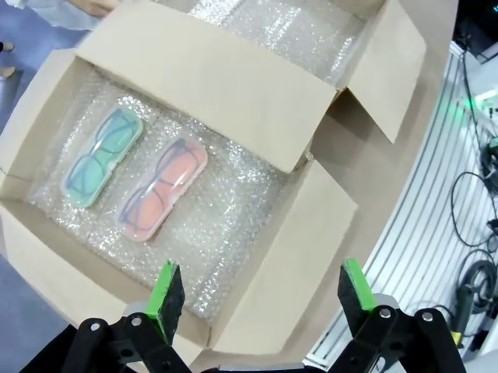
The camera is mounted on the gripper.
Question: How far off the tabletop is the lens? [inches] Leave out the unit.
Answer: 15.7

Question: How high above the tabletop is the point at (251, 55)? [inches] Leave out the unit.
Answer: 2.9

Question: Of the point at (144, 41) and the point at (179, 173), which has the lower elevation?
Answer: point at (179, 173)

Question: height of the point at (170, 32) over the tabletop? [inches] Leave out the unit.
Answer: 2.6

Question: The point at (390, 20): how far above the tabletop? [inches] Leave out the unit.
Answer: 4.3

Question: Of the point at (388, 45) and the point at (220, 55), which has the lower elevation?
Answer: point at (220, 55)

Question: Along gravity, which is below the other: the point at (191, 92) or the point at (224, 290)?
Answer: point at (224, 290)

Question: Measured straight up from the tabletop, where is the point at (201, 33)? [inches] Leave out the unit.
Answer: 2.8

